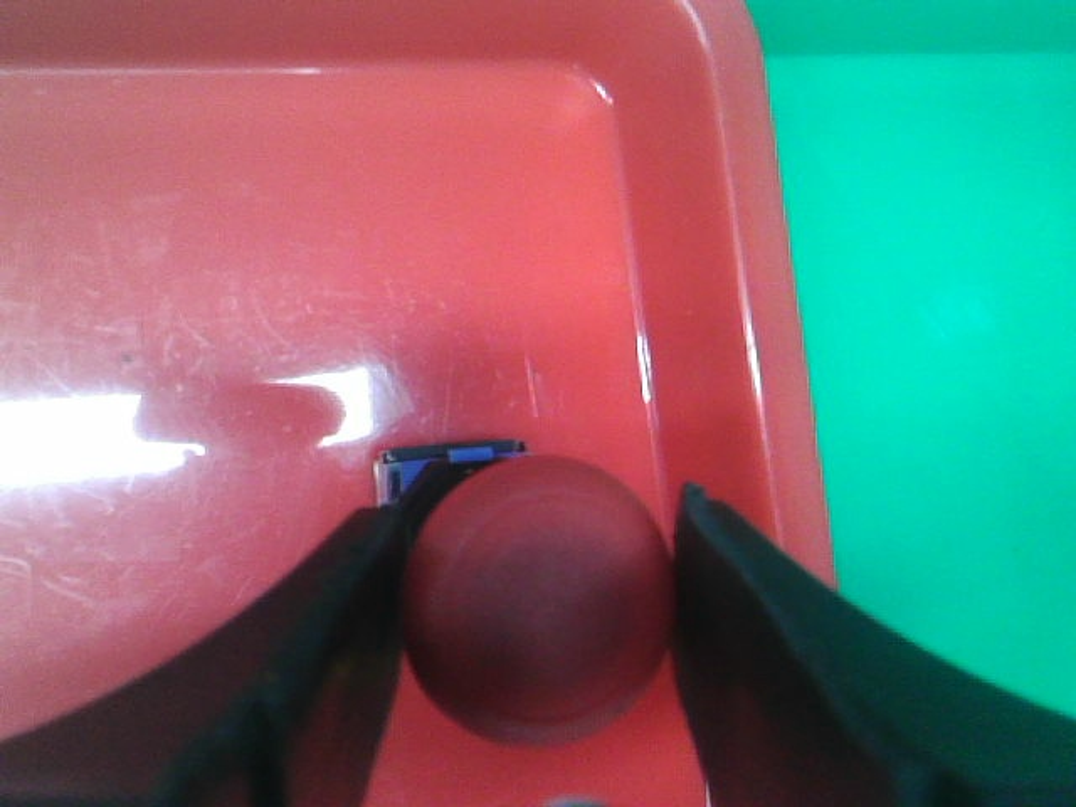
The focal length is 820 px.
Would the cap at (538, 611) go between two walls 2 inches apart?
Yes
